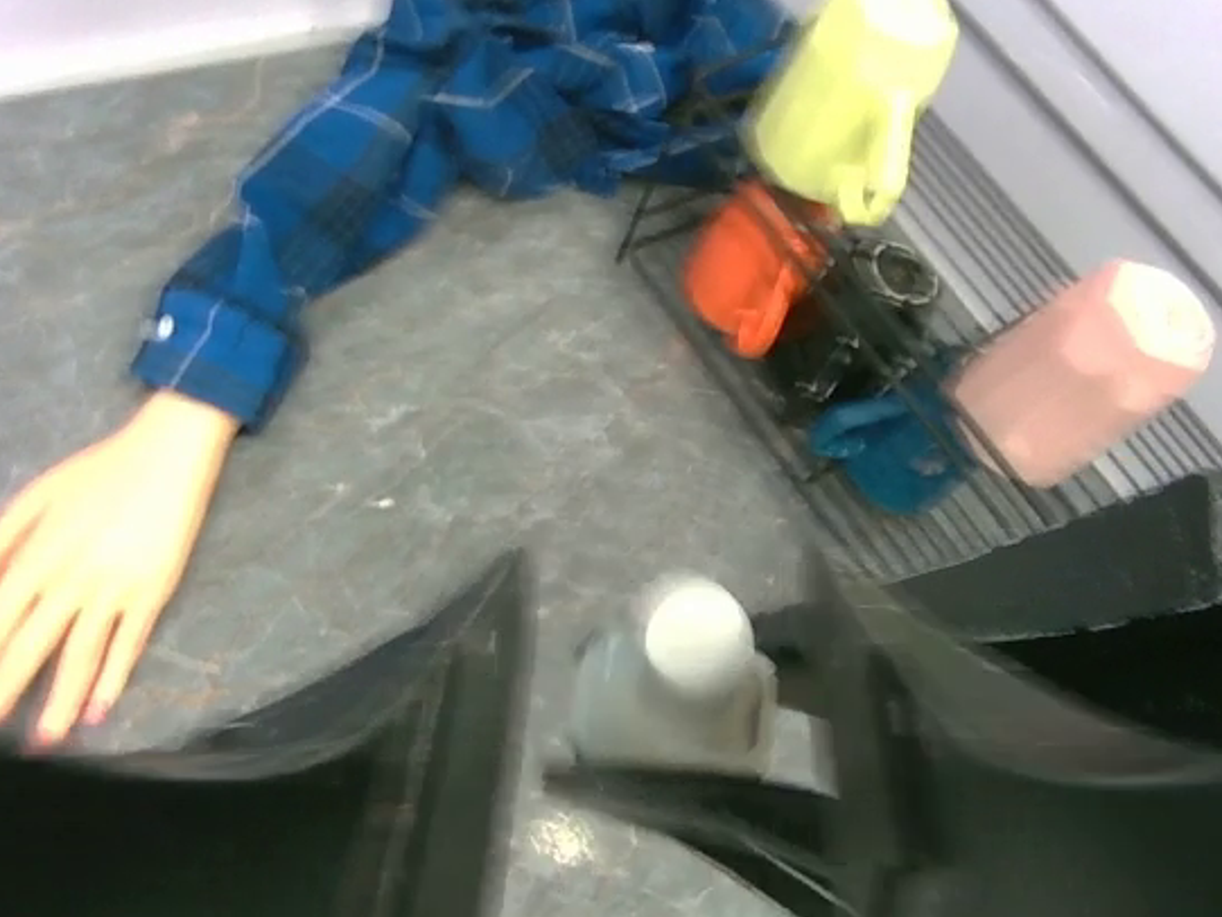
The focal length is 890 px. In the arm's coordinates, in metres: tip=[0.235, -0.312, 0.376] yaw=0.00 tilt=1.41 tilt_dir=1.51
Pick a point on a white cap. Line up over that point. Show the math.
White cap: pixel (699, 642)
Going straight down, the gripper lands at: (446, 833)
Gap right in the image ≈ -0.003 m
Gap up in the image ≈ -0.020 m (measured in the arm's xy plane; from this camera angle, the point appears above the landing spot)
Image right, in the arm's axes = (cos(yaw), sin(yaw)) = (cos(0.00), sin(0.00)) = (1.000, 0.000)
Image up, in the arm's axes = (-sin(yaw), cos(yaw)) = (0.000, 1.000)
Move = gap right × image right + gap up × image up = -0.003 × (1.000, 0.000) + (-0.020) × (0.000, 1.000) = (-0.003, -0.020) m
Target = tip + move = (0.235, -0.312) + (-0.003, -0.020) = (0.232, -0.332) m
Distance to move = √((-0.003)² + (-0.020)²) = 0.02022 m
Lined up before moving (within 0.02 m)? 0.02022 ≥ 0.02, so no
